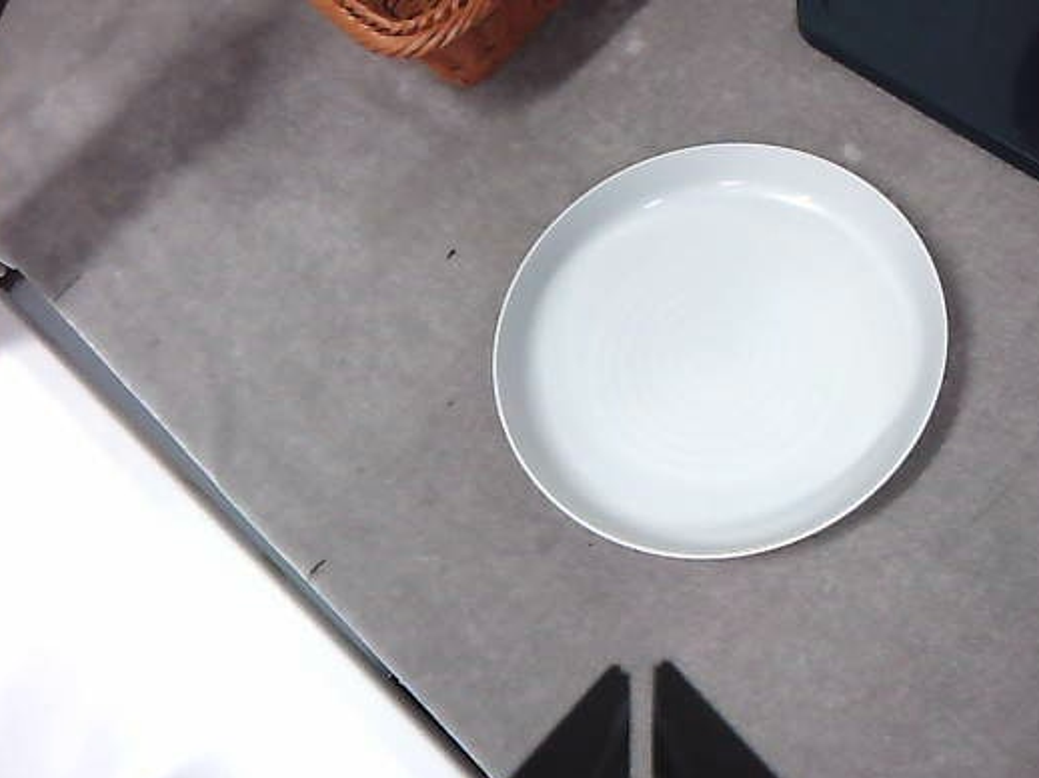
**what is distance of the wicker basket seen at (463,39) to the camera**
About 41.2cm from the camera.

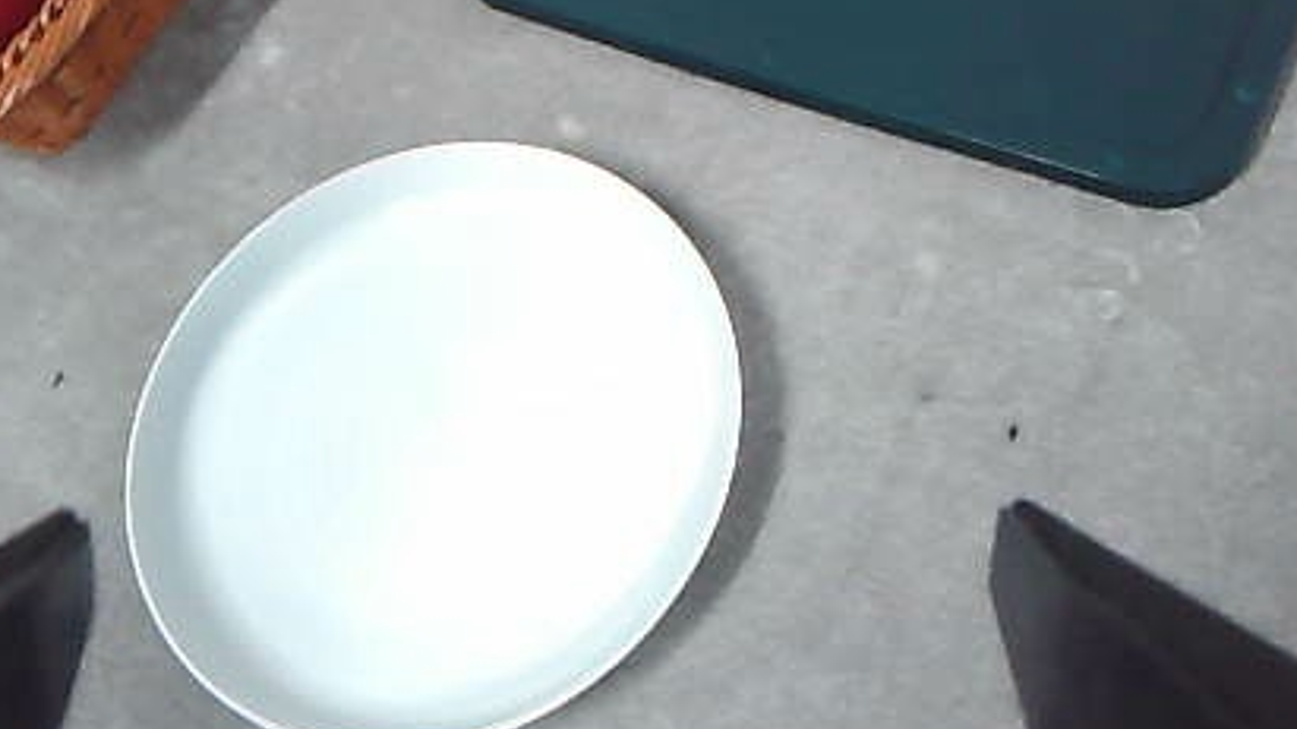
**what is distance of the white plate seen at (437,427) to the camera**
About 42.1cm from the camera.

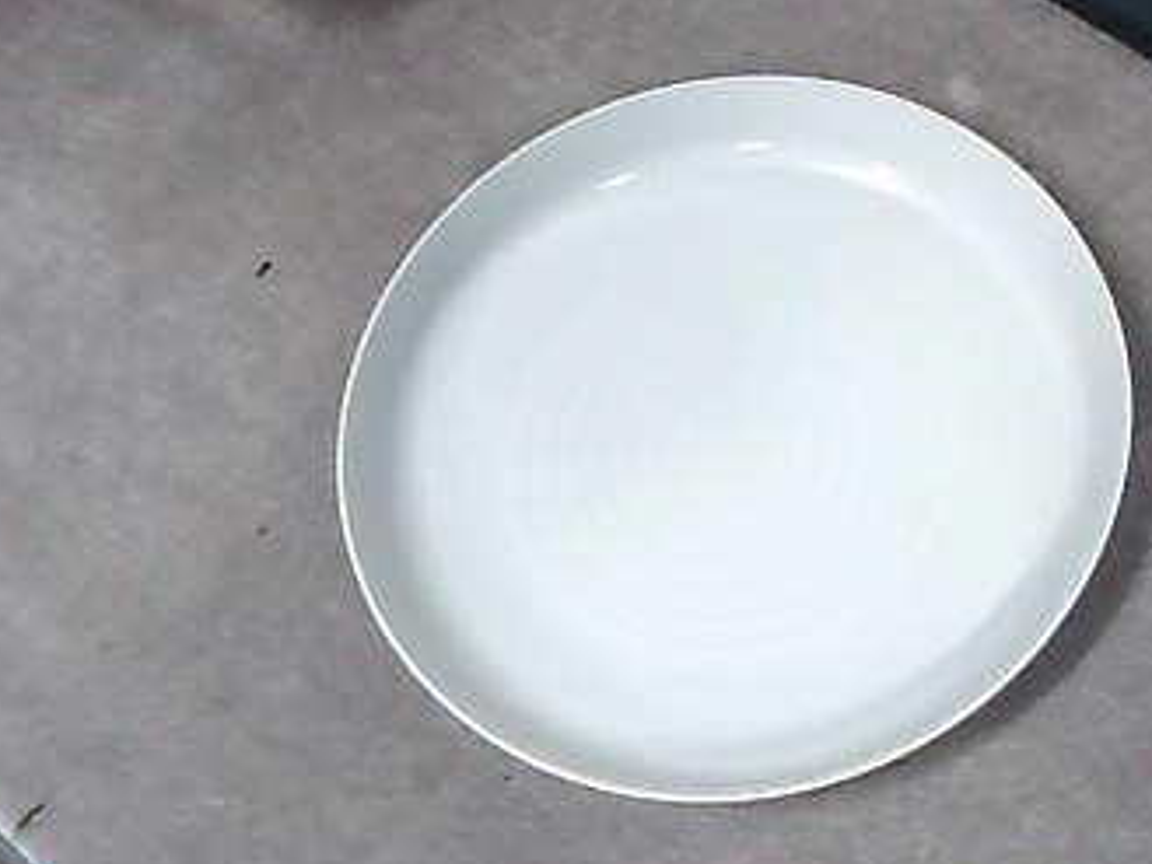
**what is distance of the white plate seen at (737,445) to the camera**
About 38.0cm from the camera.

